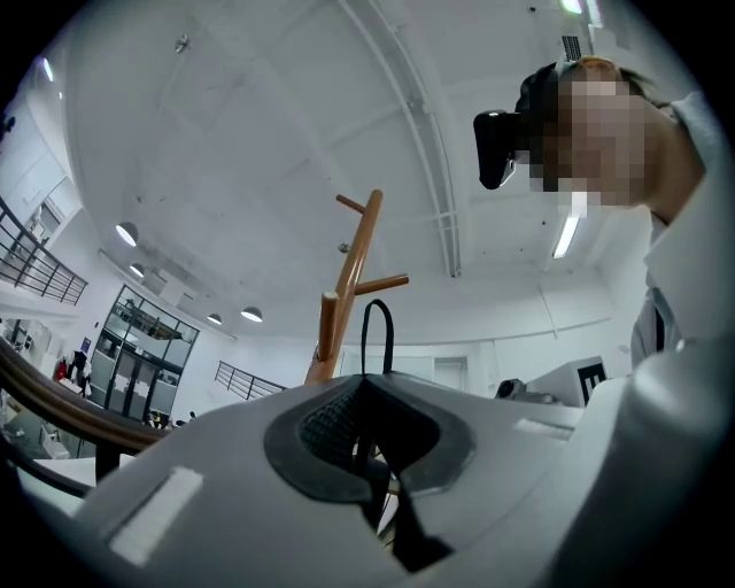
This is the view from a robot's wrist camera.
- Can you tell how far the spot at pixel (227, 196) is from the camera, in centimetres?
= 241.1
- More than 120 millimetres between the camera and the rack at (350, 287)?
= Yes
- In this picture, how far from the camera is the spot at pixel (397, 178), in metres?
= 2.055
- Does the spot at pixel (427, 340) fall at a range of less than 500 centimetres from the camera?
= Yes
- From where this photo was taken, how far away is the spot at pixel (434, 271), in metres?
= 3.393
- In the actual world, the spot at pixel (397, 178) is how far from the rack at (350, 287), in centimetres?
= 239.5
